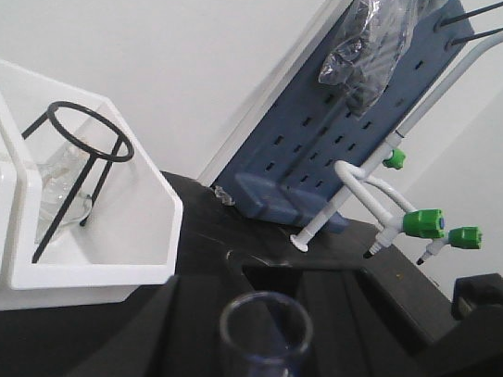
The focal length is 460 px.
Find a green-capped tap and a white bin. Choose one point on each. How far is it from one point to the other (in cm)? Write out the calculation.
Green-capped tap: pixel (423, 222), depth ≈ 63.0 cm
White bin: pixel (125, 249), depth ≈ 45.8 cm
Gap across the image ≈ 36.2 cm
Depth gap = 63.0 − 45.8 = 17.2 cm
Straight-line distance = √(gap across the image² + depth gap²) = √(36.2² + 17.2²) = 40.1 cm
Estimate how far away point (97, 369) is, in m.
0.076
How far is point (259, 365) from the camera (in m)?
0.085
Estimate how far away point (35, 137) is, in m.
0.457
